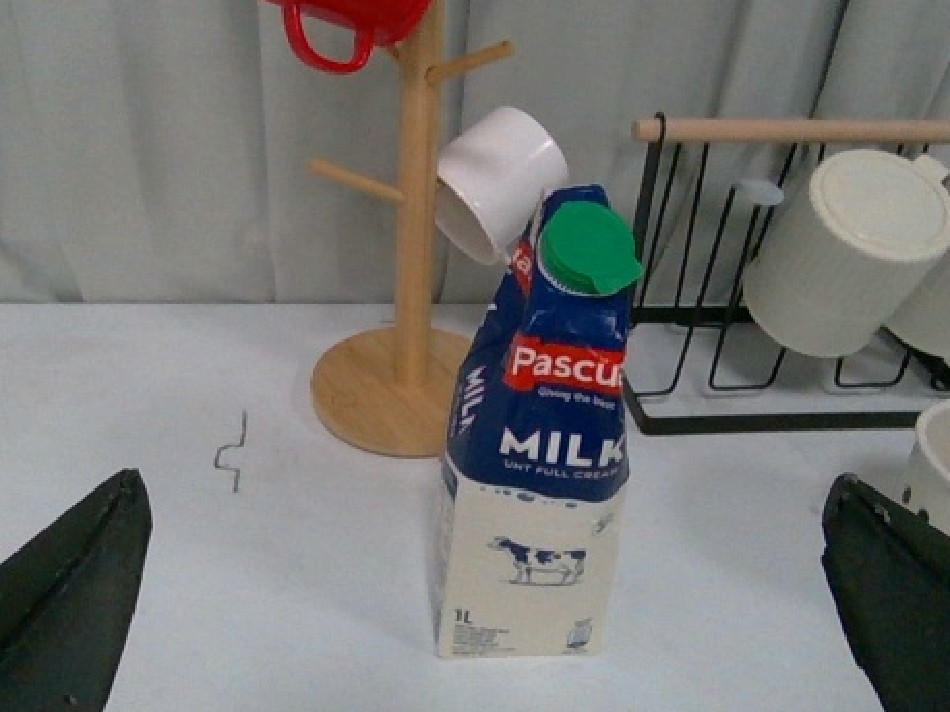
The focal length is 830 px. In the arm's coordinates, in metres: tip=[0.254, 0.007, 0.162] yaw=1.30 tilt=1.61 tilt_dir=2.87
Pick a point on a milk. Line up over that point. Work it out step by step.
Milk: at (543, 439)
Where the gripper would land: below the image
Offset right in the image ≈ 0.047 m
Offset up in the image ≈ 0.153 m
Image right, in the arm's axes = (cos(yaw), sin(yaw)) = (cos(1.30), sin(1.30)) = (0.267, 0.964)
Image up, in the arm's axes = (-sin(yaw), cos(yaw)) = (-0.964, 0.267)
Move = offset right × image right + offset up × image up = 0.047 × (0.267, 0.964) + 0.153 × (-0.964, 0.267) = (-0.135, 0.086) m
Goal = tip + move = (0.254, 0.007) + (-0.135, 0.086) = (0.119, 0.093) m
Length of the move = √((-0.135)² + 0.086²) = 0.160 m
Lined up already (within 0.02 m)? 0.160 ≥ 0.02, so no
